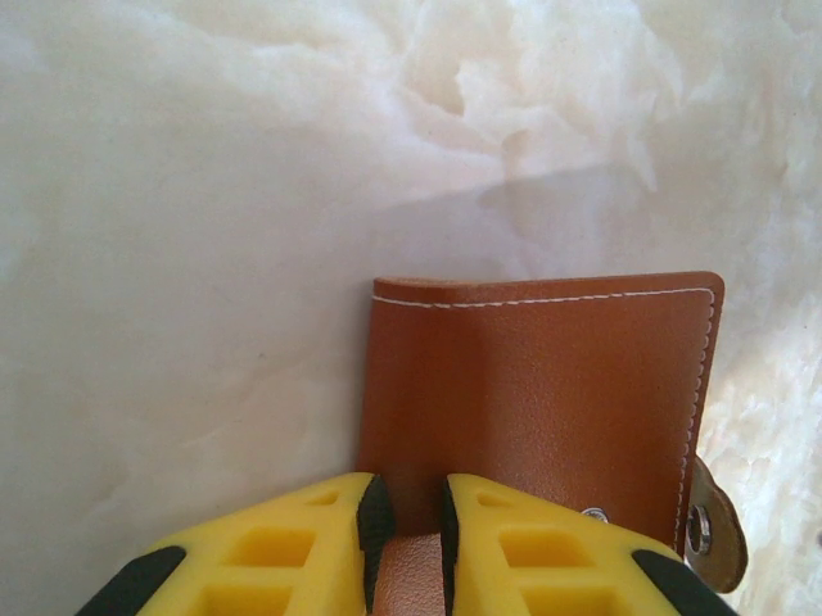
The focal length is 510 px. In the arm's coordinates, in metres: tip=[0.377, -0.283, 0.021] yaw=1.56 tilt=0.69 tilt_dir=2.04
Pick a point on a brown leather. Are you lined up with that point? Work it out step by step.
Brown leather: at (540, 386)
Where the gripper would land, going straight down: (406, 496)
Error right in the image ~ 0.024 m
Error up in the image ~ 0.019 m
Image right, in the arm's axes = (cos(yaw), sin(yaw)) = (cos(1.56), sin(1.56)) = (0.011, 1.000)
Image up, in the arm's axes = (-sin(yaw), cos(yaw)) = (-1.000, 0.011)
Move = error right * image right + error up * image up = 0.024 * (0.011, 1.000) + 0.019 * (-1.000, 0.011) = (-0.019, 0.024) m
Target = tip + move = (0.377, -0.283) + (-0.019, 0.024) = (0.358, -0.259) m
Distance to move = sqrt((-0.019)**2 + 0.024**2) = 0.031 m
Lined up (within 0.02 m)? 0.031 >= 0.02, so no
